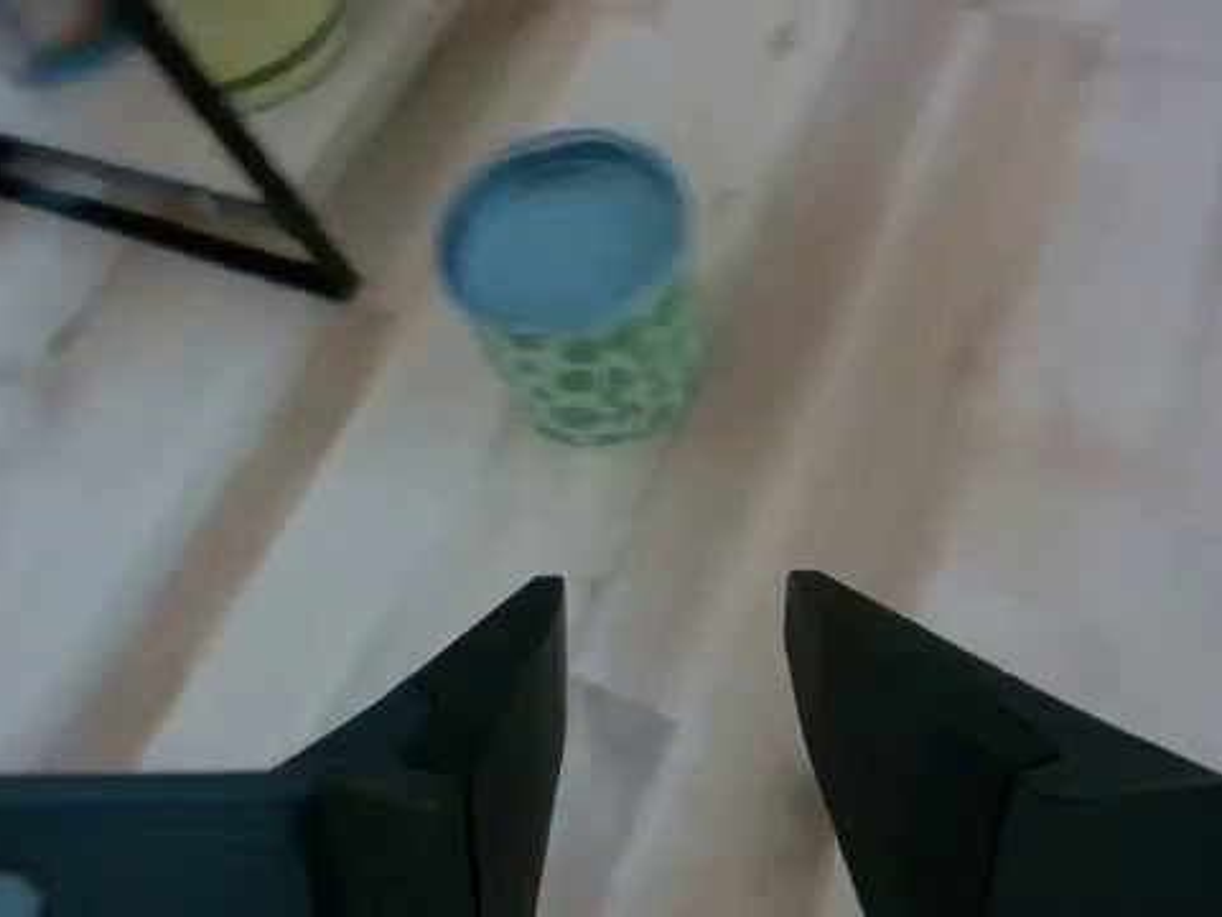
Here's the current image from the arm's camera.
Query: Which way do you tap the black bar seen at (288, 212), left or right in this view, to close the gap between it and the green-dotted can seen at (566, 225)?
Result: right
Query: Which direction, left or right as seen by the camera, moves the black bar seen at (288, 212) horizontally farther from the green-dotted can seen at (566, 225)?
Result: left
